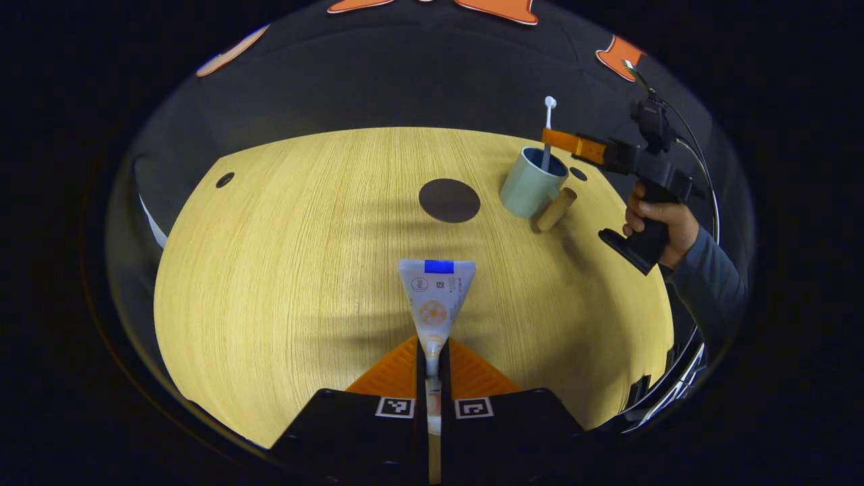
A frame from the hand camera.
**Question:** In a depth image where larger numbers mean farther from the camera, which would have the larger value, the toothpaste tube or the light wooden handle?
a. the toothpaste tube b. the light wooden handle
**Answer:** b

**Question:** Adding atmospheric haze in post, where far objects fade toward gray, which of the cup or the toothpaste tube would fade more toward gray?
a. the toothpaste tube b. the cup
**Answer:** b

